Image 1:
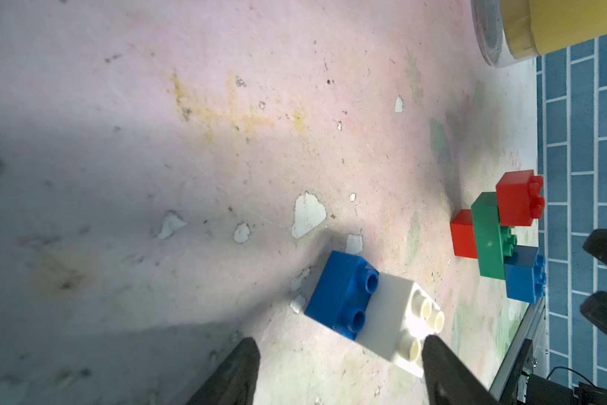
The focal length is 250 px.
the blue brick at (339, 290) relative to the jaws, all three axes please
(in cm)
0.0 cm to the left, then 0.5 cm up, then 1.8 cm forward
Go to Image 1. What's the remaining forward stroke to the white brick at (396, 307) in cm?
1.3 cm
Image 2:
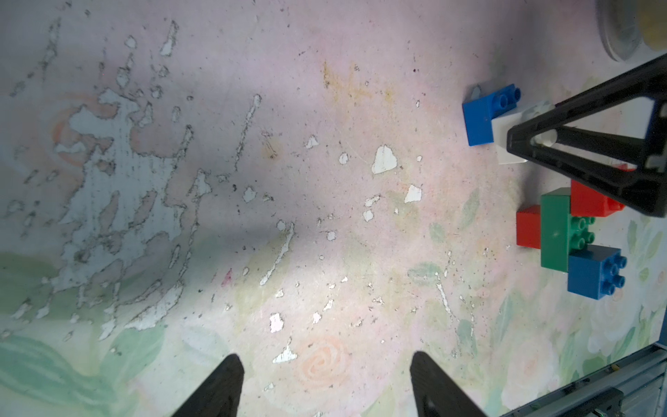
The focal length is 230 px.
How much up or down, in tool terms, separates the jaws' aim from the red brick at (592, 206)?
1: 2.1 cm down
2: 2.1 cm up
2: 2.1 cm up
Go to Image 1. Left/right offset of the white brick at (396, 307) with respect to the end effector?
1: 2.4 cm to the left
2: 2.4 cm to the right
2: 2.4 cm to the right
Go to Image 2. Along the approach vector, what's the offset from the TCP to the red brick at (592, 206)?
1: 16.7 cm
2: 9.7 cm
2: 9.7 cm
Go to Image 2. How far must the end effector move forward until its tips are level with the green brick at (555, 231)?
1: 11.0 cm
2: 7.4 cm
1: 11.0 cm
